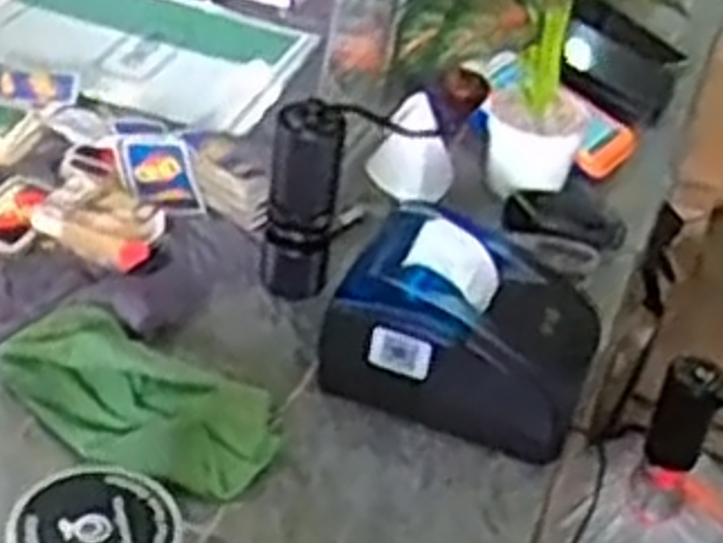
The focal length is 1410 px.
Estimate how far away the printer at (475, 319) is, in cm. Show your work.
Edges: (333, 289), (587, 378)
Physical size ≈ 18.8 cm
Size in pixels = √((587 − 333)² + (378 − 289)²) = 269 px
Depth = focal length × physical size ÷ size in pixels = 1410 × 18.8 ÷ 269 = 98.5 cm
